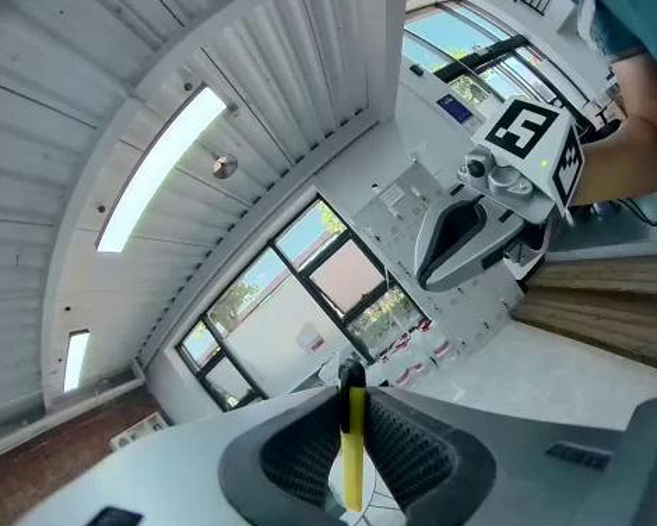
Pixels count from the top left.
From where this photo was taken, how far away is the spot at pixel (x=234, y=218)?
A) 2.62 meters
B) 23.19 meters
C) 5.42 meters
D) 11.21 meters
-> A) 2.62 meters
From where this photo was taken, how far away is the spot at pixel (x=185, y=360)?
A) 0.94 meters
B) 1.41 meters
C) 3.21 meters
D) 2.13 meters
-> C) 3.21 meters
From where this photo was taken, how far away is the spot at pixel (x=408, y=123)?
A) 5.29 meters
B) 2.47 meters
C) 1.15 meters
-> B) 2.47 meters
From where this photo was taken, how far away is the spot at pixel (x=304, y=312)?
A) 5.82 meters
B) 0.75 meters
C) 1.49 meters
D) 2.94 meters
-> D) 2.94 meters
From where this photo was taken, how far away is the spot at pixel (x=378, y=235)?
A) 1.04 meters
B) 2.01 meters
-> B) 2.01 meters
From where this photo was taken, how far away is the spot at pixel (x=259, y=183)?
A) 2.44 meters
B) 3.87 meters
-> A) 2.44 meters
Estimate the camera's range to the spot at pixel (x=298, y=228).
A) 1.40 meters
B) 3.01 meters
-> B) 3.01 meters
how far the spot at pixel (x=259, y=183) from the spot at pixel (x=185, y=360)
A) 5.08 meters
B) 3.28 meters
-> B) 3.28 meters
